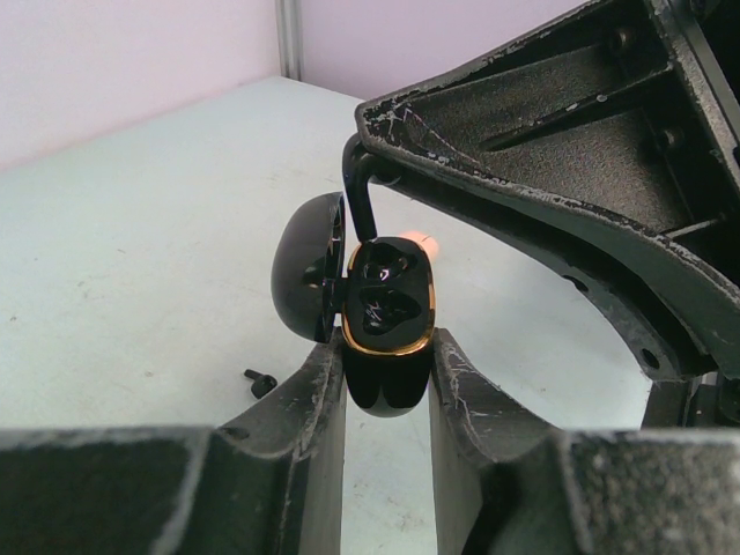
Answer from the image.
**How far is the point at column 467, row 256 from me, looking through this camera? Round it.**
19 in

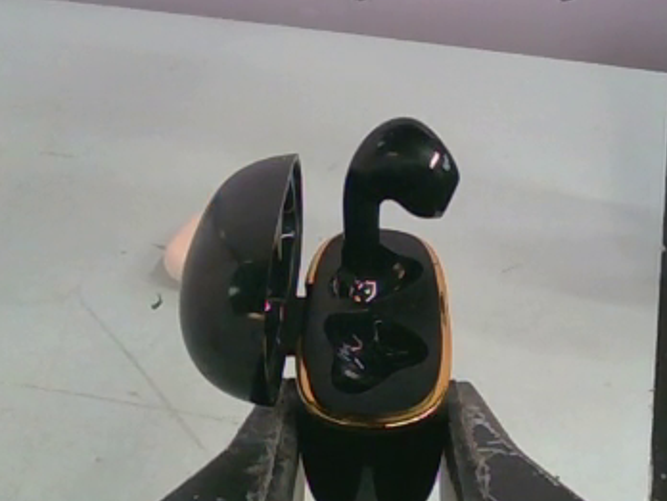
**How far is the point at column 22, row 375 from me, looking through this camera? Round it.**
16 in

